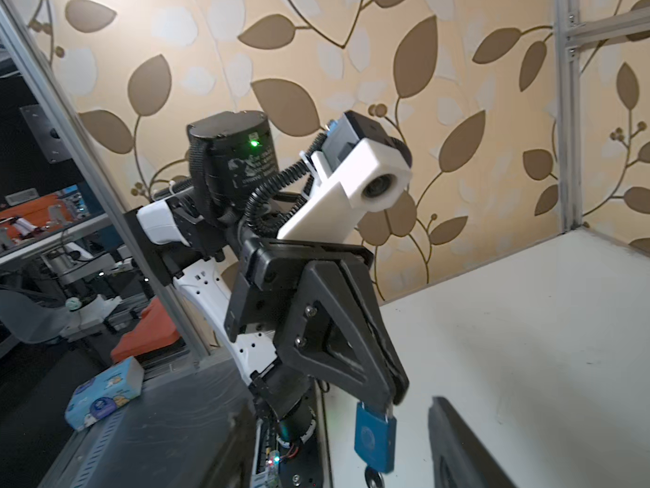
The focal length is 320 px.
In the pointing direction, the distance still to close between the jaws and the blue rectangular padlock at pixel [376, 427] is 1.6 inches.
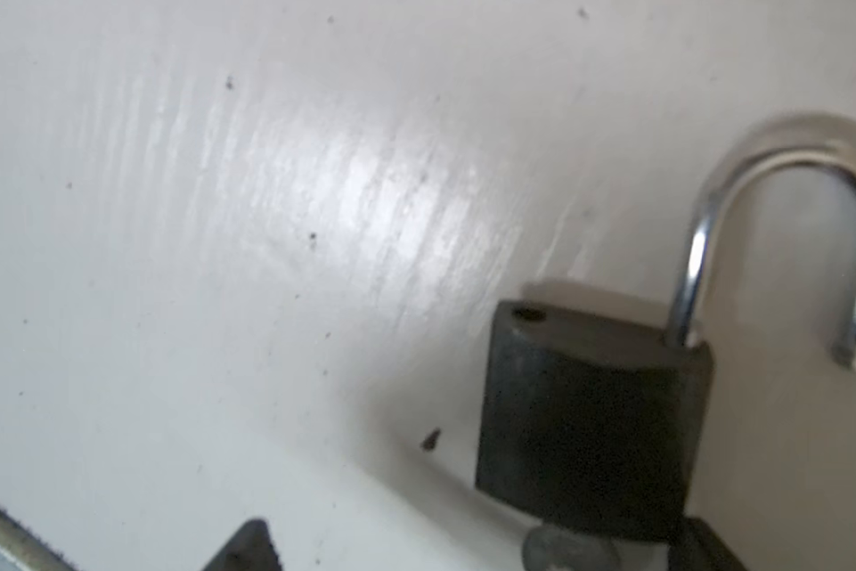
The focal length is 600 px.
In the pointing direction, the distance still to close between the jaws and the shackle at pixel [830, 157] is 0.5 inches.
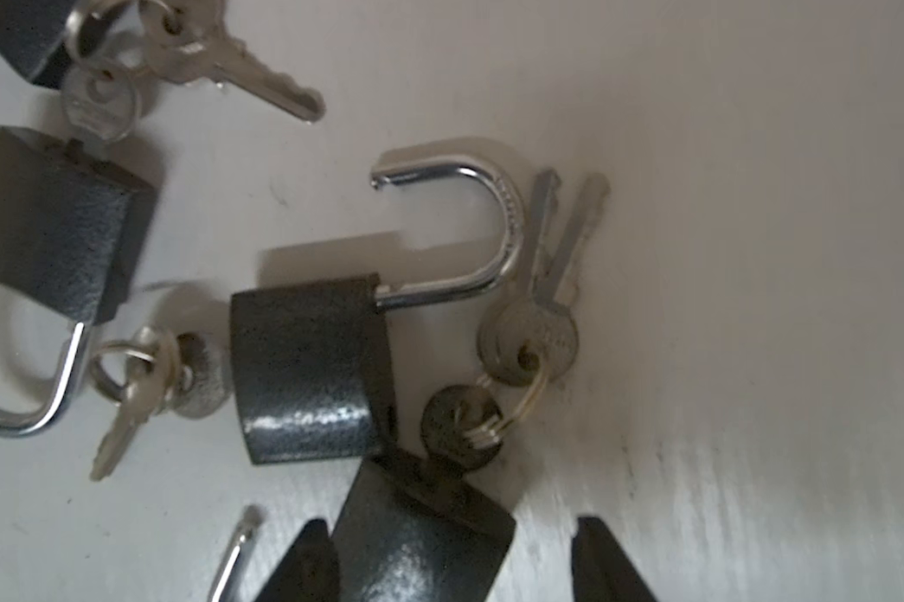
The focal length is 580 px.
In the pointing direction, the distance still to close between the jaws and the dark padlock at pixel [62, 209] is 1.6 inches.
